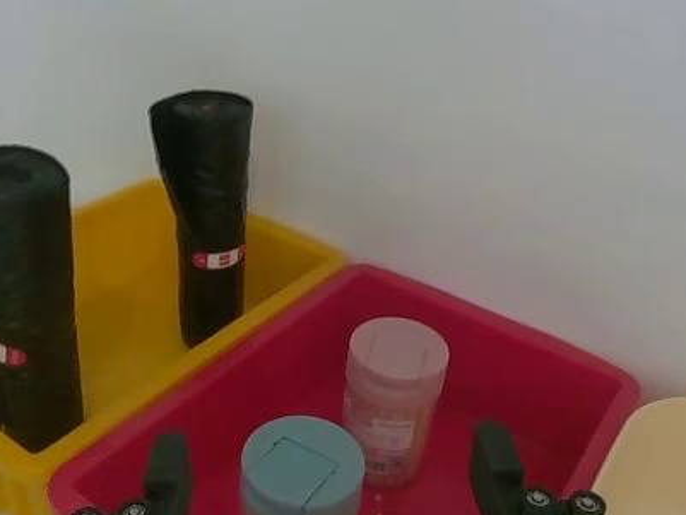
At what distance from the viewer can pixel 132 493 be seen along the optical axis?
281 mm

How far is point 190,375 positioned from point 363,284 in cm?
13.5

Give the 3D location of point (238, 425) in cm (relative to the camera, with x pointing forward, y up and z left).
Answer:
(34.1, -8.7, 5.4)

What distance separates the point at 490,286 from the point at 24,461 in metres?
0.25

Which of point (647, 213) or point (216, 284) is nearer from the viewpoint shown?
point (647, 213)

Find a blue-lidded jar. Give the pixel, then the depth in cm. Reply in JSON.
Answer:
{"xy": [301, 493], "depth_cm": 24.2}

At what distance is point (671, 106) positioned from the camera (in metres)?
0.30

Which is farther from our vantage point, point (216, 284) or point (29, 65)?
point (29, 65)

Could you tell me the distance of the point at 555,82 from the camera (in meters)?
0.32

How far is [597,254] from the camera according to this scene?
1.100ft

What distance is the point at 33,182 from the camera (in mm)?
269

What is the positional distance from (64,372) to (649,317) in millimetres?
283

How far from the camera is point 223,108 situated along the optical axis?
1.169 feet

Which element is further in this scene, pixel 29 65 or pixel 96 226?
pixel 29 65

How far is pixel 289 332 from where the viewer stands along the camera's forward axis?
1.176 ft

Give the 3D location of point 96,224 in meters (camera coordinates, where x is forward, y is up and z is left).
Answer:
(0.442, 0.022, 0.165)

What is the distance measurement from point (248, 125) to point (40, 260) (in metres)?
0.13

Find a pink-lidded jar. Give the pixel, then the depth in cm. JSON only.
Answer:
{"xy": [396, 390], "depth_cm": 31.2}

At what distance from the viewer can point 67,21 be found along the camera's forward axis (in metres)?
0.49
